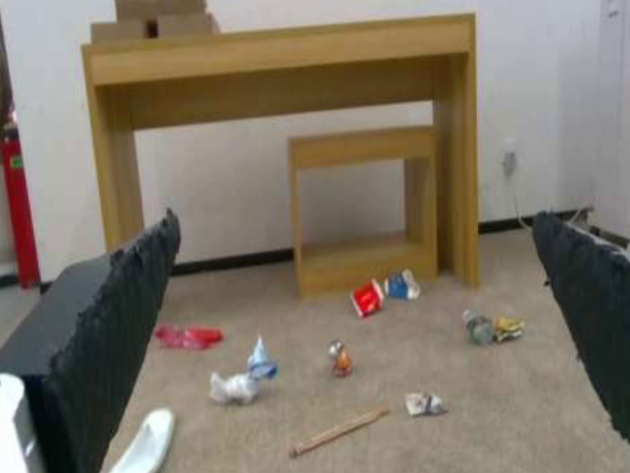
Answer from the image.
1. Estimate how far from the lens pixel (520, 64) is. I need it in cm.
217.8 centimetres.
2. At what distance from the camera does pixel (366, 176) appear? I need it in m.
2.173 metres.
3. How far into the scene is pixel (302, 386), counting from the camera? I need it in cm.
115.9 centimetres.
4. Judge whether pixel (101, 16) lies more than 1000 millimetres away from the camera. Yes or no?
Yes.
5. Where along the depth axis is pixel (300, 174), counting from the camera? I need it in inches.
84.3 inches.
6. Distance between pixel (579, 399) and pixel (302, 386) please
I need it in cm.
67.6 centimetres.
